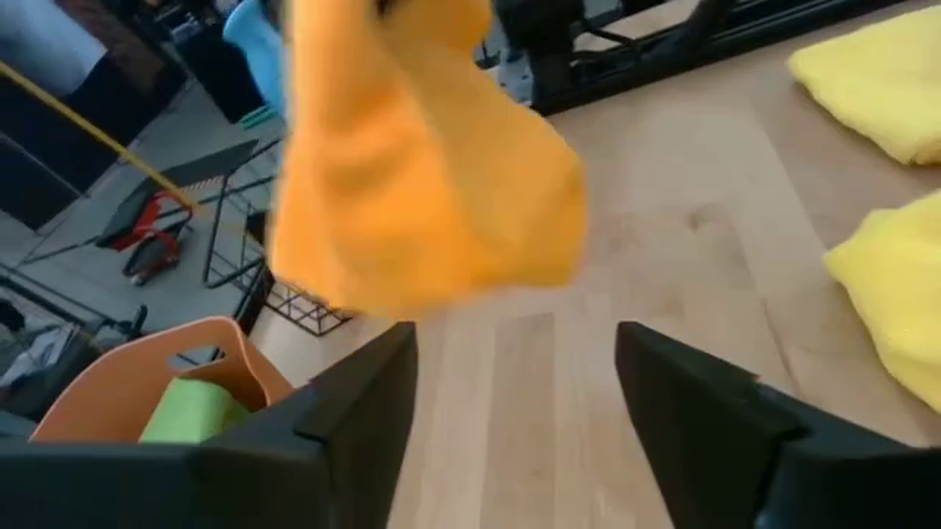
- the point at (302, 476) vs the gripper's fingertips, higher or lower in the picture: lower
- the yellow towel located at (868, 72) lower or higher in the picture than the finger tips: higher
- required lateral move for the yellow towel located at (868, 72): right
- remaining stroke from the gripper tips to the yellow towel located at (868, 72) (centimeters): 30
